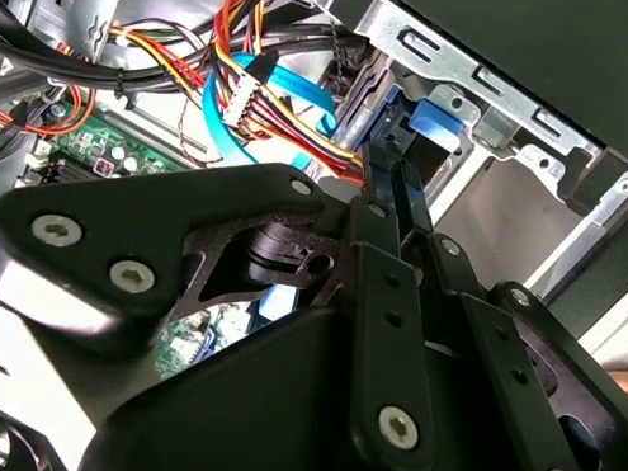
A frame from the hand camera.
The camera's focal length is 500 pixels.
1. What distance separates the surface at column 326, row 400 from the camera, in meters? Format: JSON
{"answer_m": 0.074}
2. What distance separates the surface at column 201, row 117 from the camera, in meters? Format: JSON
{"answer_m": 0.315}
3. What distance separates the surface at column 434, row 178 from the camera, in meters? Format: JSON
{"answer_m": 0.169}
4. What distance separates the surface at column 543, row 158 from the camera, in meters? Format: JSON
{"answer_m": 0.156}
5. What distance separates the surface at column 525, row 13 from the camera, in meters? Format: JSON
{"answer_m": 0.124}
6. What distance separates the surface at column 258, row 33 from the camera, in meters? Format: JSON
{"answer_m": 0.227}
